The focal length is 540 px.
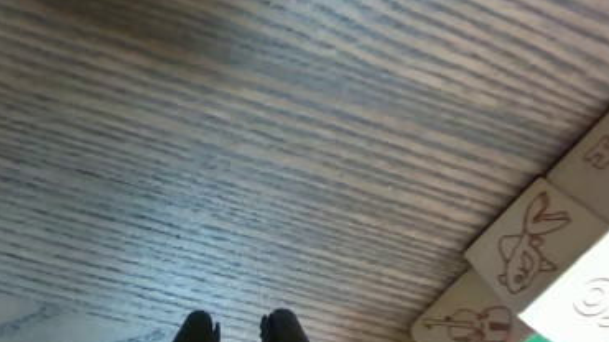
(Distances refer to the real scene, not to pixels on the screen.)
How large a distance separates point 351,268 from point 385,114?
0.047 meters

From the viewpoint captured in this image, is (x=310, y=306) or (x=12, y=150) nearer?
(x=12, y=150)

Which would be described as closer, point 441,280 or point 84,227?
point 84,227

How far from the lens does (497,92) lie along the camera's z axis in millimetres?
146

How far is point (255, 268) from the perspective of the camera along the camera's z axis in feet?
0.504

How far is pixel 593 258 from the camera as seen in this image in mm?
134

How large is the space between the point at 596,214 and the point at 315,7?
3.28 inches

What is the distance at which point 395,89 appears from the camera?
140 millimetres

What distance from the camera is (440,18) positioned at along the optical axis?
0.134 m

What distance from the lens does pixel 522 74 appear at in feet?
0.475

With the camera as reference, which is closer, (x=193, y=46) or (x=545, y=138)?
(x=193, y=46)

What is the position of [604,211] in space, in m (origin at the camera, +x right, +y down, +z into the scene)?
(0.070, 0.009, 0.137)

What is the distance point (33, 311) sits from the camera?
14.6cm

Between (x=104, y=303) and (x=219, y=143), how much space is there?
5.9 cm

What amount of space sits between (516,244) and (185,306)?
93mm

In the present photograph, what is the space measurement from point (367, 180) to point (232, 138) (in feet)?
0.127

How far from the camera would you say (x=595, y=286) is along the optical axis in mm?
138

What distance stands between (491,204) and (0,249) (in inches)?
5.39

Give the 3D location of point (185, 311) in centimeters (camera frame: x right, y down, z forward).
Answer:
(-3.5, 4.1, 15.5)

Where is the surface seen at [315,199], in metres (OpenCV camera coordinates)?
(0.002, 0.008, 0.148)

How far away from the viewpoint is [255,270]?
15.4 centimetres
